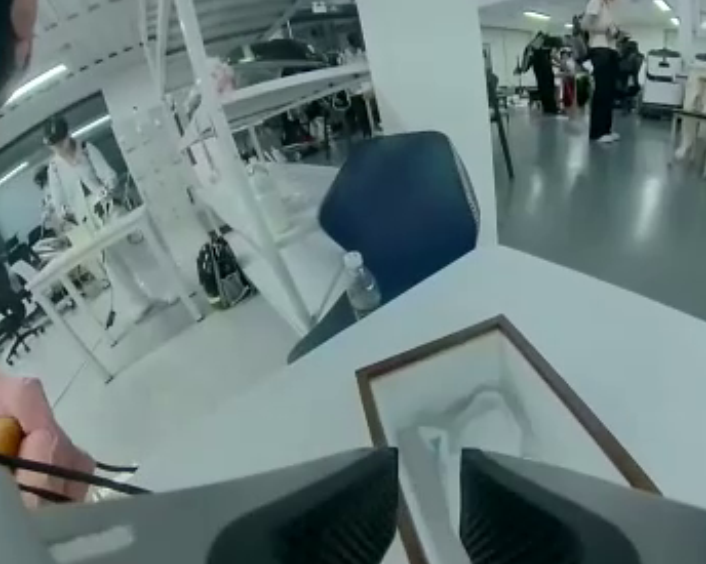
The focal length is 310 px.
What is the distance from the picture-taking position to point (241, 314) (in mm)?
1865

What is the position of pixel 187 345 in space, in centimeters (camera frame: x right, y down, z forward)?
(-98.6, 35.8, 179.7)

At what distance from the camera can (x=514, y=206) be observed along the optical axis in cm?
166.1

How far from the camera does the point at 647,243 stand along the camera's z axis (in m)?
1.009

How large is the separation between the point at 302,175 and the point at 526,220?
121.8 cm

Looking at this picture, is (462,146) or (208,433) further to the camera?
(462,146)

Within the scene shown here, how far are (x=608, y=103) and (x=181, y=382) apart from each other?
3.790 meters

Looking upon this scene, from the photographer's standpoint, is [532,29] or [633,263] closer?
[633,263]

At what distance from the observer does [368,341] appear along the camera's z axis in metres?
0.380

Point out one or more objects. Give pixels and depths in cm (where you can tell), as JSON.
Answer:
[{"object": "dark-rimmed box", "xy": [427, 351]}, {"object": "white table", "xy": [698, 382], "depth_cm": 16.7}]

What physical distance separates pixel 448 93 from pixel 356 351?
0.752 meters

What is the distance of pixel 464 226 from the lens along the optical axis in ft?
2.160

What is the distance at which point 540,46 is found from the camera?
3.398 m

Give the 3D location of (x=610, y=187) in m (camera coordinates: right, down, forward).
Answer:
(1.585, -0.642, 1.486)

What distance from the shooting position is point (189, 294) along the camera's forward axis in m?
2.333

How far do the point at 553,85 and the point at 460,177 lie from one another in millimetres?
4820

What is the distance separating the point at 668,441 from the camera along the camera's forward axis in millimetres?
150

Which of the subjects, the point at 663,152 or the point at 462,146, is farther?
the point at 663,152
